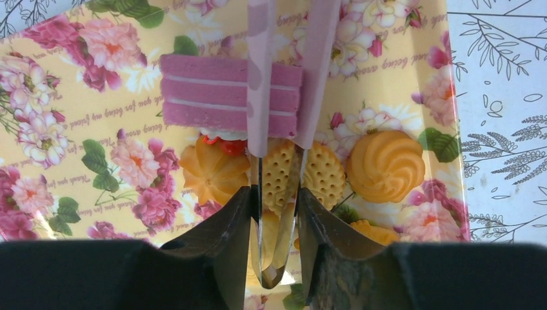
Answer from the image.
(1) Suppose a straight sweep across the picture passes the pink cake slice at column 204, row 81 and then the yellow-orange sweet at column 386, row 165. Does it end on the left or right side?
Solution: right
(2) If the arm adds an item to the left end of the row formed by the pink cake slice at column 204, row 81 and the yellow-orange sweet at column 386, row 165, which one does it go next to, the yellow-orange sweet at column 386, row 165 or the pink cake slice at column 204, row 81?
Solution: the pink cake slice
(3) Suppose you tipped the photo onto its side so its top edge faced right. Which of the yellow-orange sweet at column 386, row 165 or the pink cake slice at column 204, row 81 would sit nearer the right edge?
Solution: the pink cake slice
